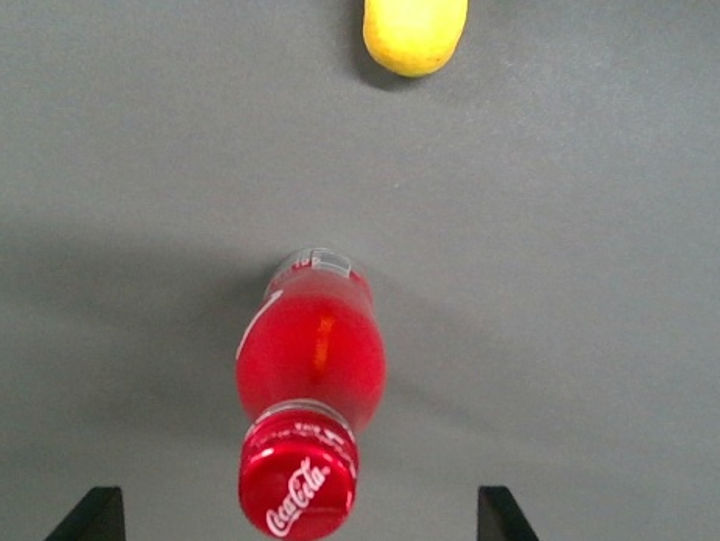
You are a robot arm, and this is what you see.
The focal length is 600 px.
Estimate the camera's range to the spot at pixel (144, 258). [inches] around 11.6 in
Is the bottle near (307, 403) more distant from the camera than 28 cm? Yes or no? no
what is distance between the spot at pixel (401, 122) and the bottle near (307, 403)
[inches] around 7.3 in
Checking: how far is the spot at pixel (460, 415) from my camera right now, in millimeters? around 320 mm
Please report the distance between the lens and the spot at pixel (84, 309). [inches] around 11.7 in
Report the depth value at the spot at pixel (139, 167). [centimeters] around 28.6 cm
